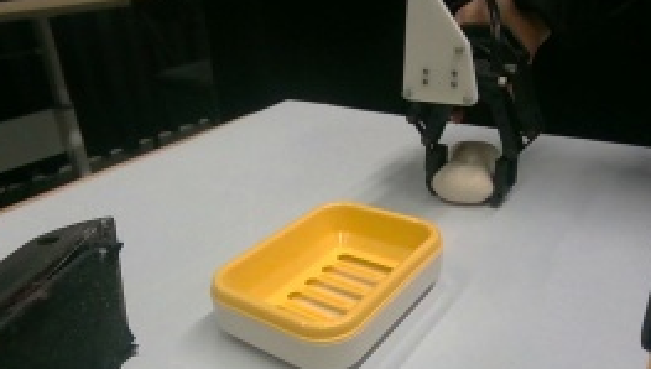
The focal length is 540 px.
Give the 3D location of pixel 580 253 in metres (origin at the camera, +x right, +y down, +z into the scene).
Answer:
(0.177, 0.048, 0.366)

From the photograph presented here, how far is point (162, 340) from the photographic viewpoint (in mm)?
306

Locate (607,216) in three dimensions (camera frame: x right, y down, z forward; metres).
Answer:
(0.221, 0.025, 0.414)

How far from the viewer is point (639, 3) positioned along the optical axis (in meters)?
0.391

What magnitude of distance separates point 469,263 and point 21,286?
1.077 ft

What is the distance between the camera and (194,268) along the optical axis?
378 mm

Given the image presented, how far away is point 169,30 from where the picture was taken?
7.994 feet

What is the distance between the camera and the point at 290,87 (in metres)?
1.165

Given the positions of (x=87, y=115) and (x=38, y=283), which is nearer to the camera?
(x=38, y=283)

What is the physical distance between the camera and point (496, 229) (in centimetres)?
40.8

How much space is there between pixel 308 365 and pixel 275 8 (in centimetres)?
99.0

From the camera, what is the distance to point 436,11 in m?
0.358

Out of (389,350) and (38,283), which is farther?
(389,350)

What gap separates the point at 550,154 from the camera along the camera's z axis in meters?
0.542

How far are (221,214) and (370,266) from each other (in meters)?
0.163

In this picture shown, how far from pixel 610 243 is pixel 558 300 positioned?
0.296 feet

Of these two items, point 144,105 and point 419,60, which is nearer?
point 419,60

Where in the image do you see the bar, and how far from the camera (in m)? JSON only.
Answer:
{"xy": [466, 174], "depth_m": 0.435}
